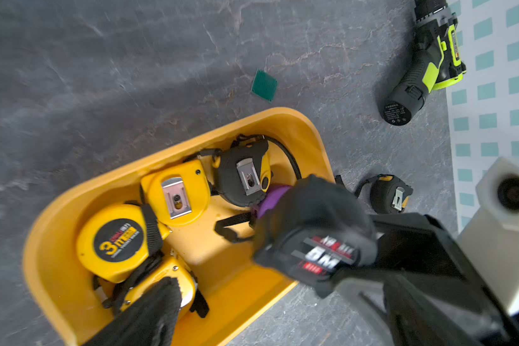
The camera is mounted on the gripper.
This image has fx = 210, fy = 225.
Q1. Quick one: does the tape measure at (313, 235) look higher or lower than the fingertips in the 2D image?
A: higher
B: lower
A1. A

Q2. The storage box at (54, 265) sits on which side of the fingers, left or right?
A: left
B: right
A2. A

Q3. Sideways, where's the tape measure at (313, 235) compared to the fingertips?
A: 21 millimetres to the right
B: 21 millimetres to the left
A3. A

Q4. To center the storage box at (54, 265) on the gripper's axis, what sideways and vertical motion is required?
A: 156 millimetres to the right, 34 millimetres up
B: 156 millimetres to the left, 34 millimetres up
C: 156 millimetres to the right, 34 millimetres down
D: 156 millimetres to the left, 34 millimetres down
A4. D

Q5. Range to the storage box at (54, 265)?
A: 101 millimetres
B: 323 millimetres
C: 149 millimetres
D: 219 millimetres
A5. C

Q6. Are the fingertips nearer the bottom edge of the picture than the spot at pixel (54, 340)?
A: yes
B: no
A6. B

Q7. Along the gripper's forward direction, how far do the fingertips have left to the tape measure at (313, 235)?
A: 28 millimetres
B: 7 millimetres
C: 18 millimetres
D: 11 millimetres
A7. A

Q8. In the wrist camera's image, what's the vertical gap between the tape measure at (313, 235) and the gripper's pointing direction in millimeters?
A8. 5 millimetres up.

